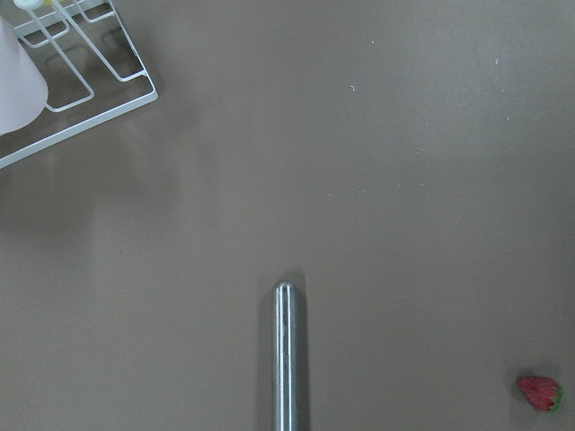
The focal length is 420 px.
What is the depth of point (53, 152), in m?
0.419
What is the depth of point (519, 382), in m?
0.404
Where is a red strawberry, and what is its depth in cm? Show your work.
Position in the image: (542, 391)
Edge pixels: (539, 376), (539, 409)
Size in the image = 409 − 376 = 33 px
Physical size ≈ 2.9 cm
Depth = focal length × physical size / size in the image = 420 × 2.9 / 33 = 36.9 cm
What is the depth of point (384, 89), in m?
0.463
